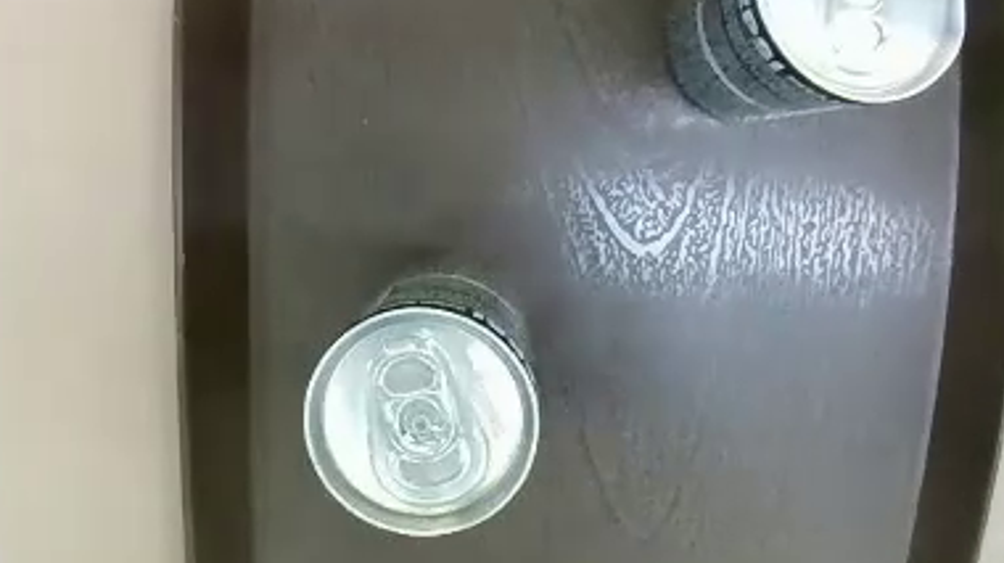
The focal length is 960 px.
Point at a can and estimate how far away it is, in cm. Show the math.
Pixel: (421, 397)
Endpoints: (305, 404), (537, 404)
Apparent size = 537 - 305 = 232 px
Physical size ~ 5.1 cm
Distance = focal length * physical size / apparent size = 960 * 5.1 / 232 = 21.1 cm
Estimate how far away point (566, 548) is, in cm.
33.6
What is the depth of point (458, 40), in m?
0.30
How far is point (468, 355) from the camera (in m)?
0.20
